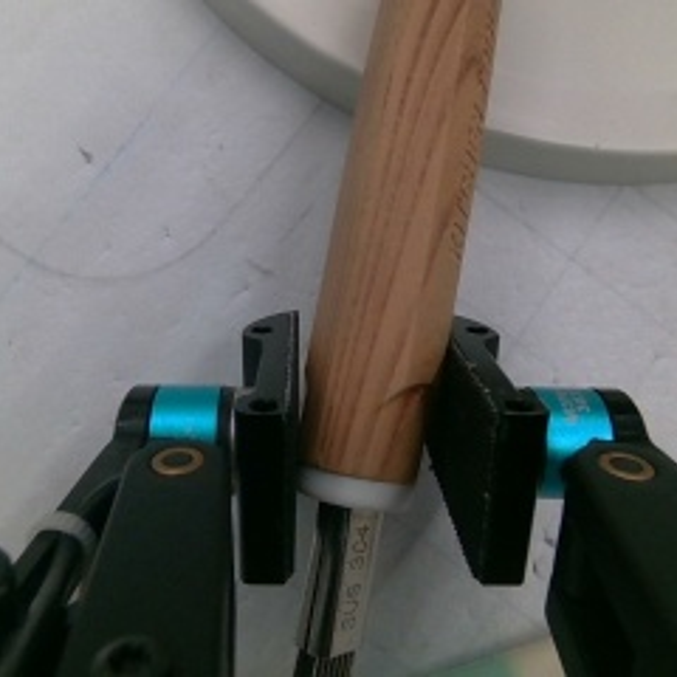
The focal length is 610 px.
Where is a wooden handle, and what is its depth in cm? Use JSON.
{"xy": [390, 286], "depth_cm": 7.3}
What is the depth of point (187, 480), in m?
0.064
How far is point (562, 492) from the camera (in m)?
0.071
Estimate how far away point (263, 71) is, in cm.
11.7
